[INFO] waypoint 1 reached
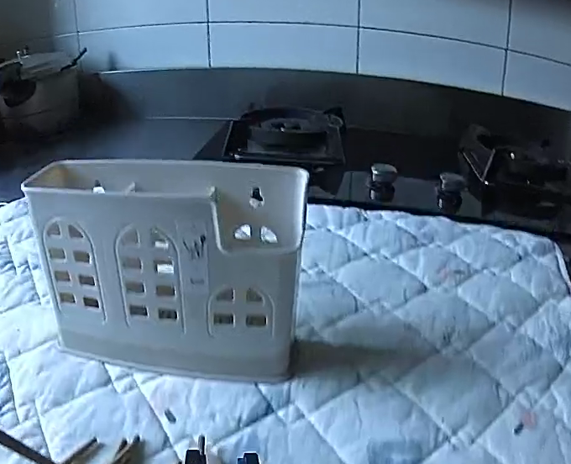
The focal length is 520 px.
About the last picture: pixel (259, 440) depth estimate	314 millimeters
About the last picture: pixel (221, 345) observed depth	355 millimeters
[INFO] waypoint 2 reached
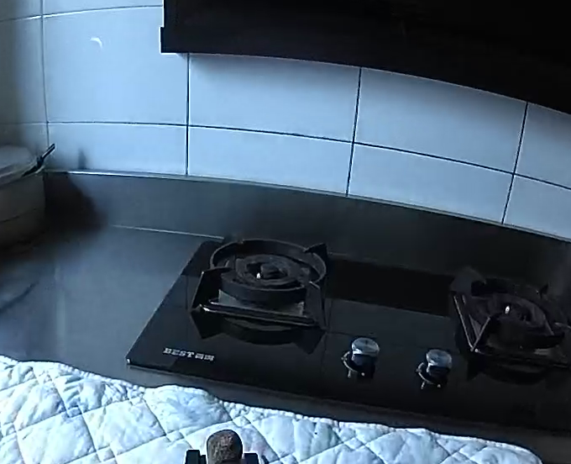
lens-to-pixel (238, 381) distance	643 millimeters
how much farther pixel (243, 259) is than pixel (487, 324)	126 millimeters
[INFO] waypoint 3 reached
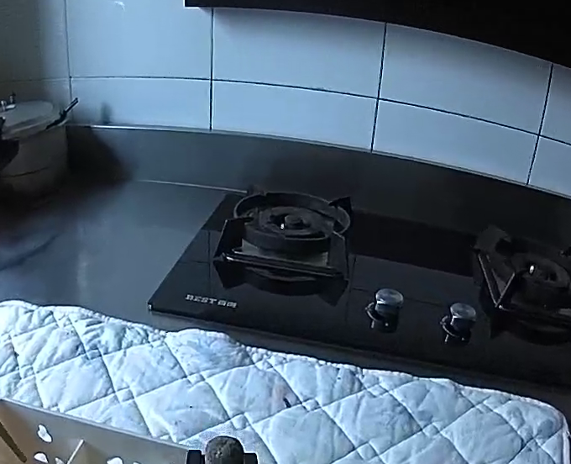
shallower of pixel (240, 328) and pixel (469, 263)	pixel (240, 328)
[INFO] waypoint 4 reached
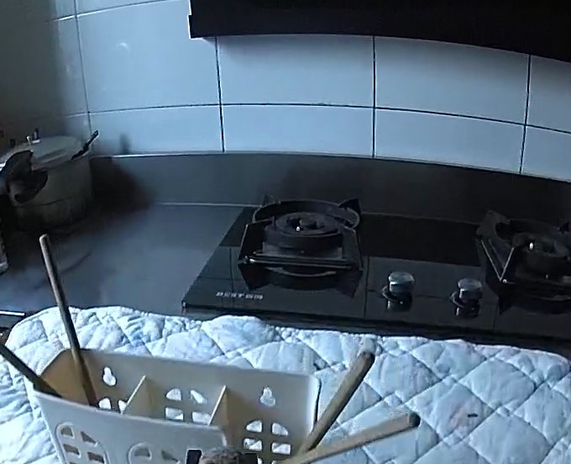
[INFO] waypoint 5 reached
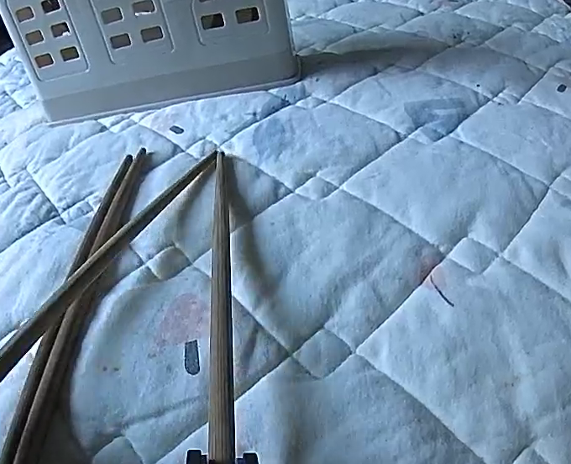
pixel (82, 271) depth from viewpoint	188 millimeters
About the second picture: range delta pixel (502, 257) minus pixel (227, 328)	246 millimeters
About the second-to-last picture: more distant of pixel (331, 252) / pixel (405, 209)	pixel (405, 209)
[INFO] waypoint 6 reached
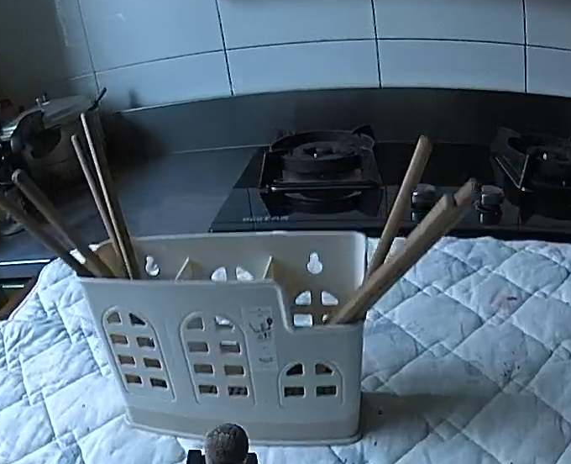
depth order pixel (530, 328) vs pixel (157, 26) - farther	pixel (157, 26)
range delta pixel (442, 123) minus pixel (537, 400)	698 millimeters
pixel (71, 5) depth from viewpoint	1085 millimeters
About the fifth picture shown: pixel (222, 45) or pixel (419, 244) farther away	pixel (222, 45)
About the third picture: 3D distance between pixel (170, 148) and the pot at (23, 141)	301 millimeters
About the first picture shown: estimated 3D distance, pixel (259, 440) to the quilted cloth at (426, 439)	115 millimeters
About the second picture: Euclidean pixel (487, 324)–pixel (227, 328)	398 millimeters
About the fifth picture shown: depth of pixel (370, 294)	183 millimeters
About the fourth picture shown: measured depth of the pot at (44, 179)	976 millimeters
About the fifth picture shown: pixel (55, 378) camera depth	164 millimeters
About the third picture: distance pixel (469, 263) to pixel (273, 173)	419 millimeters
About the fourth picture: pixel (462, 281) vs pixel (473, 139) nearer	pixel (462, 281)
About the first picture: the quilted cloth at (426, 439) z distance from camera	321 millimeters
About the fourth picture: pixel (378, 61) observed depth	1021 millimeters
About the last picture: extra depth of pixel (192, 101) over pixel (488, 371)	730 millimeters
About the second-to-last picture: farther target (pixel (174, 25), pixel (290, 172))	pixel (174, 25)
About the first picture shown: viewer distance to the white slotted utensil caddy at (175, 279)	333 millimeters
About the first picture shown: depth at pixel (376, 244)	570 millimeters
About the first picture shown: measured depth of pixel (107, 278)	341 millimeters
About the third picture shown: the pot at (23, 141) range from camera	894 millimeters
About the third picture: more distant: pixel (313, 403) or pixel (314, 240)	pixel (314, 240)
